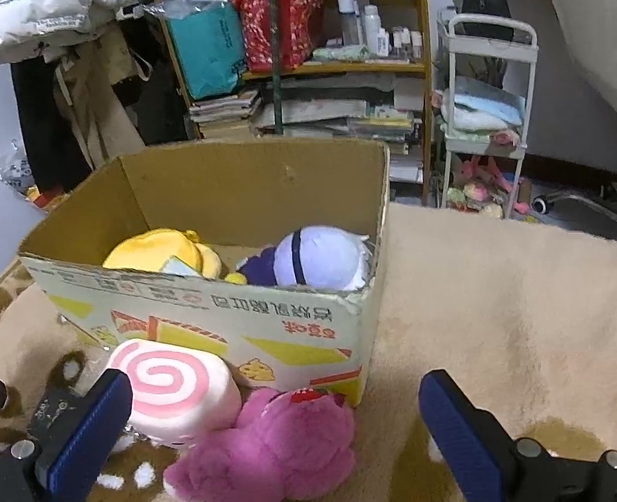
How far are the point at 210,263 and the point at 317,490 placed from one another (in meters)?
0.19

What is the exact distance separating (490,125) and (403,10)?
0.48m

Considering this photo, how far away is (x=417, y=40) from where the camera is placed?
78.0cm

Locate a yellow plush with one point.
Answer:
[162,255]

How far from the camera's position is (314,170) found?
268mm

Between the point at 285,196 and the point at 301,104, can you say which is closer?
the point at 285,196

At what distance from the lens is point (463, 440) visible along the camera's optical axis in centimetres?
7.6

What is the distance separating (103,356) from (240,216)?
17.2 cm

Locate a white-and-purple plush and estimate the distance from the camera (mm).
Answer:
(324,258), 246 mm

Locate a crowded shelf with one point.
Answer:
(295, 3)

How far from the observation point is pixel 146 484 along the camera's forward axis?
180mm

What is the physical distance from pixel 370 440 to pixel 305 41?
902 millimetres

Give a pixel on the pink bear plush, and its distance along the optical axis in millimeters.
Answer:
(272,452), 165 millimeters

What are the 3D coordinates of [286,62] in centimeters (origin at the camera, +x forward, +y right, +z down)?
(82.5, -4.6, -48.3)

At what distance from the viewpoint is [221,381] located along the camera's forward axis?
18.1 centimetres

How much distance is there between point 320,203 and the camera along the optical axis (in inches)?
11.20

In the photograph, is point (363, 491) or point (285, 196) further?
point (285, 196)

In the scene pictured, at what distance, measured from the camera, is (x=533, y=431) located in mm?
178

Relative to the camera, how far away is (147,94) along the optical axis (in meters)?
0.99

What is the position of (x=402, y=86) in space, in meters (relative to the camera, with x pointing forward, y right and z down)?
(0.878, 0.262, -0.447)

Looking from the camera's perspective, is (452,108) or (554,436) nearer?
(554,436)
